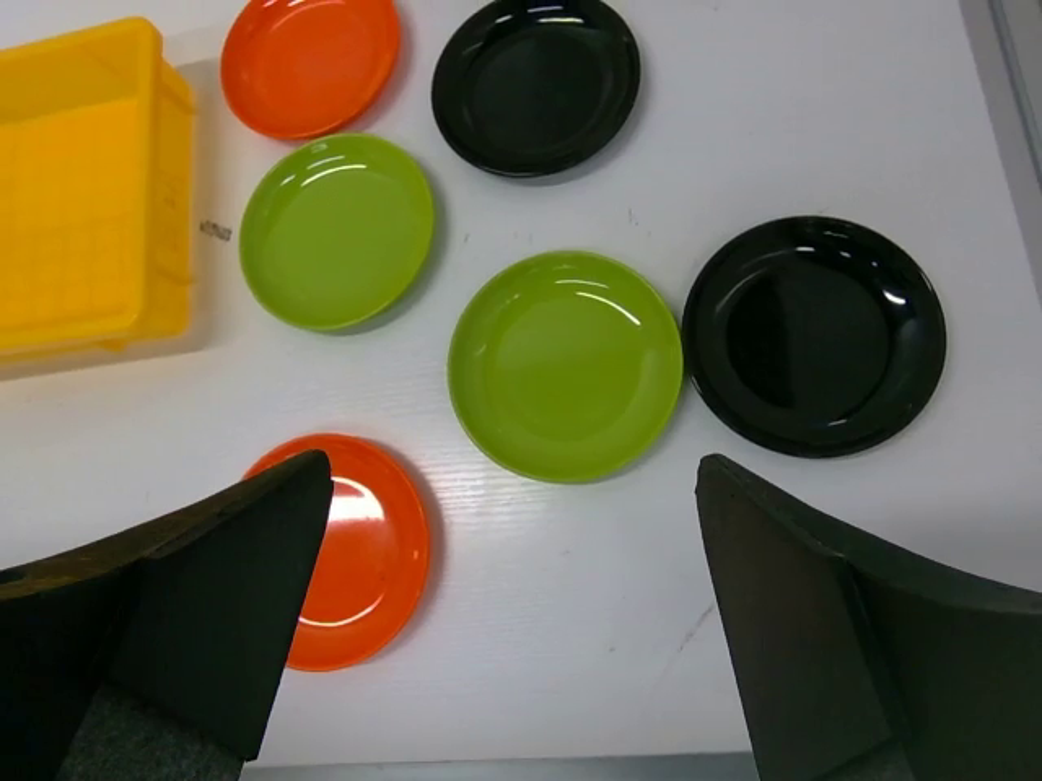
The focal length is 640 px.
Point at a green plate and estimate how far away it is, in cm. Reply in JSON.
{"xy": [565, 365], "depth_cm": 42.1}
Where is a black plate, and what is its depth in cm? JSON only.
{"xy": [814, 334], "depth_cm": 39.4}
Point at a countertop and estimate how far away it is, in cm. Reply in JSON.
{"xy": [782, 114], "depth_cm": 43.0}
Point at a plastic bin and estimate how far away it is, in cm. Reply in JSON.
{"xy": [74, 196], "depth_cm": 52.4}
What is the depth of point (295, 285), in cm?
46.8
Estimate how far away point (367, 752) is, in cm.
39.9
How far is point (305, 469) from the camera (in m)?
0.134
